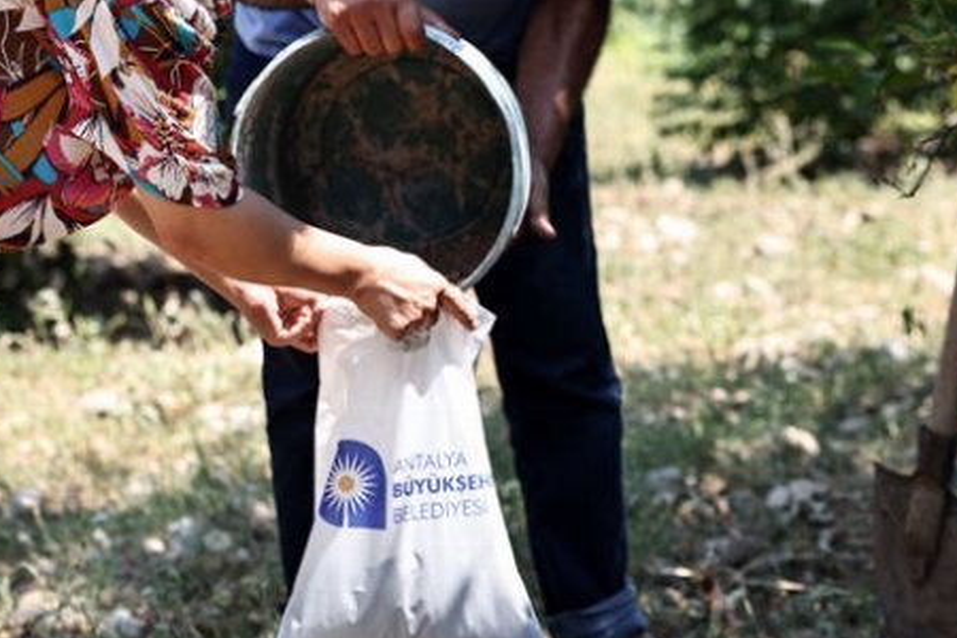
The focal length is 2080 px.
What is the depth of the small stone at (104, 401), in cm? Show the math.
Edge pixels: (79, 405), (125, 405)
Actual size ≈ 10.7 cm
Size in the image = 125 - 79 = 46 px
Depth = focal length × actual size / size in the image = 2080 × 10.7 / 46 = 483.8 cm
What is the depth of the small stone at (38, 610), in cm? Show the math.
Edge pixels: (10, 622), (59, 596)
Actual size ≈ 10.0 cm
Size in the image = √((59 - 10)² + (622 - 596)²) = 55 px
Depth = focal length × actual size / size in the image = 2080 × 10.0 / 55 = 378.2 cm
